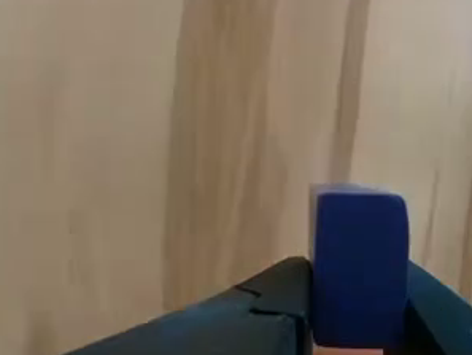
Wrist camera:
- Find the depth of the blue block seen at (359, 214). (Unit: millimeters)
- It's 83 millimeters away.
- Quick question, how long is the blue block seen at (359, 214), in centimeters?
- 2.6 centimeters.
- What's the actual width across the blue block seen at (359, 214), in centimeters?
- 1.5 centimeters wide.
